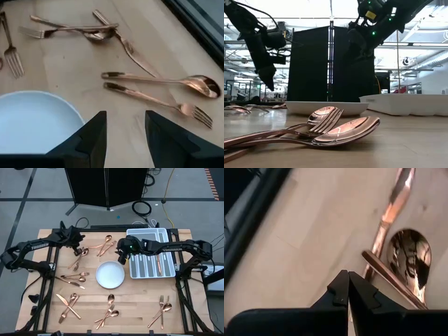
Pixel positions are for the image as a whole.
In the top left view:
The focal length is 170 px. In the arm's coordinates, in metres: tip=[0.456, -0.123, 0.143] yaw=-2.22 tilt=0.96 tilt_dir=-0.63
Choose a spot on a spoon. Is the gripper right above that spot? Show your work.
Spoon: pixel (195, 84)
Going straight down, the gripper lands at: (120, 164)
Offset right in the image ~ 0.128 m
Offset up in the image ~ 0.122 m
Image right, in the arm's axes = (cos(yaw), sin(yaw)) = (cos(-2.22), sin(-2.22)) = (-0.605, -0.797)
Image up, in the arm's axes = (-sin(yaw), cos(yaw)) = (0.797, -0.605)
Move = offset right * image right + offset up * image up = 0.128 * (-0.605, -0.797) + 0.122 * (0.797, -0.605) = (0.020, -0.176) m
Target = tip + move = (0.456, -0.123) + (0.020, -0.176) = (0.476, -0.299) m
Distance to move = sqrt(0.020**2 + (-0.176)**2) = 0.177 m
Lined up (within 0.02 m)? 0.177 >= 0.02, so no
